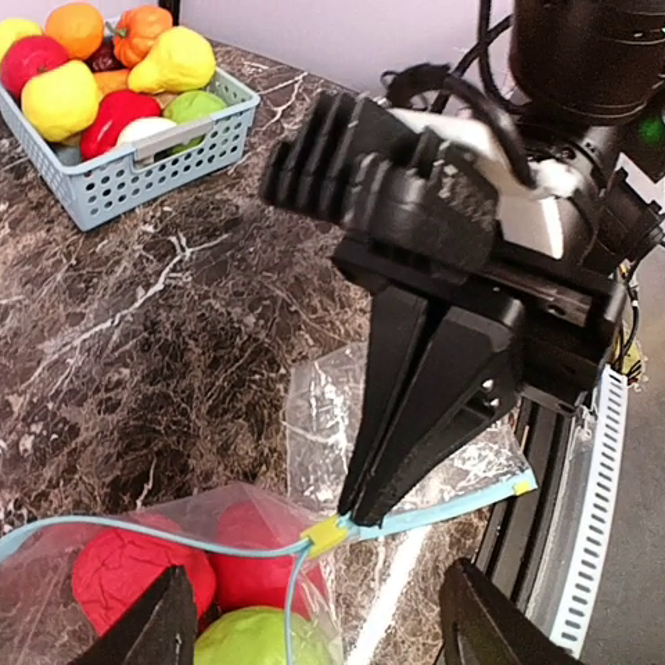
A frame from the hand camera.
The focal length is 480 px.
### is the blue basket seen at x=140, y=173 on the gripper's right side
No.

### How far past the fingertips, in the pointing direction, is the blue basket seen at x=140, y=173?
Approx. 35.4 centimetres.

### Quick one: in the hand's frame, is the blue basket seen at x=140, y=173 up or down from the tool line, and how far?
5.9 centimetres up.

